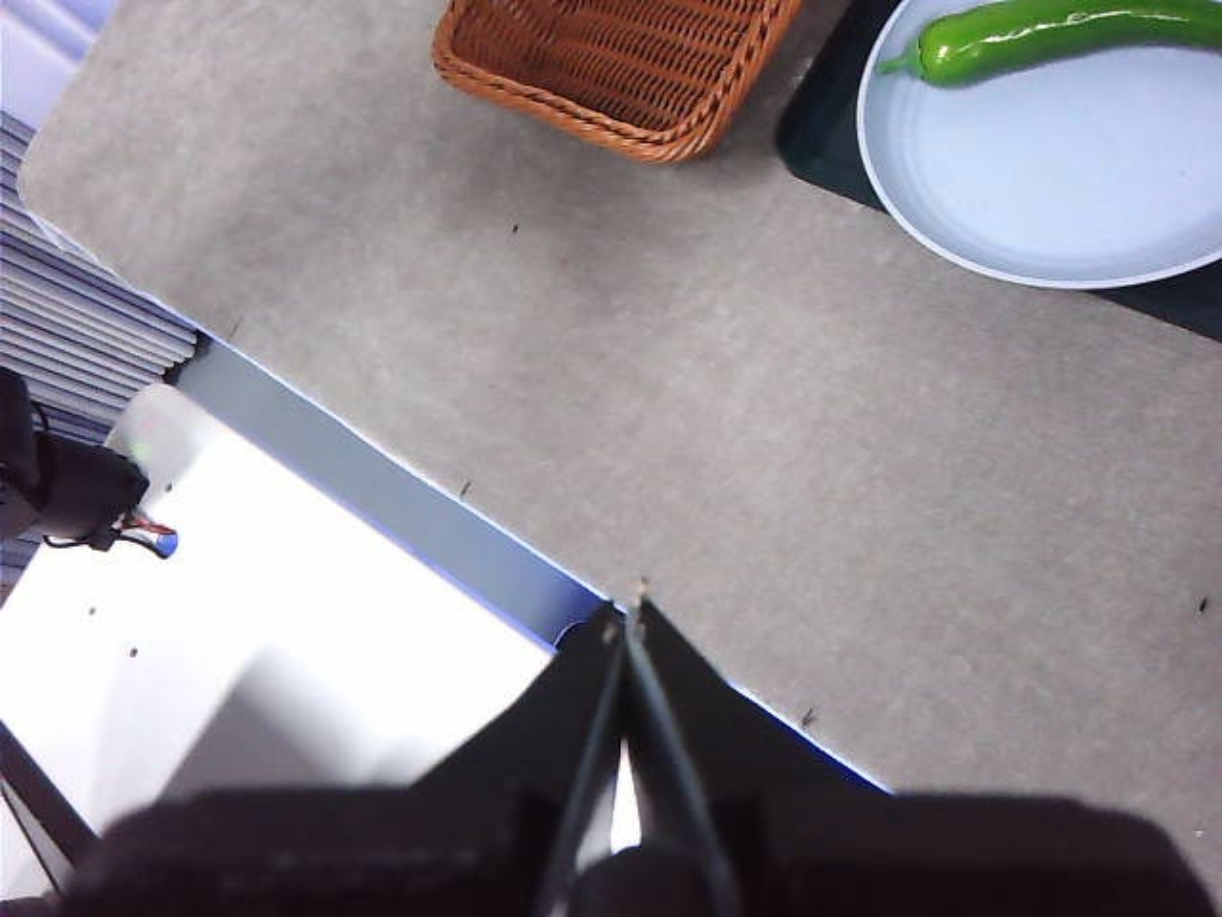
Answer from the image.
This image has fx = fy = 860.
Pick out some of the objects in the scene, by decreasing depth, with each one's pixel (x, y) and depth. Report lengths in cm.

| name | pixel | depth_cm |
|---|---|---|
| brown wicker basket | [652, 81] | 48.8 |
| black tray | [818, 130] | 44.9 |
| white plate | [1096, 170] | 38.9 |

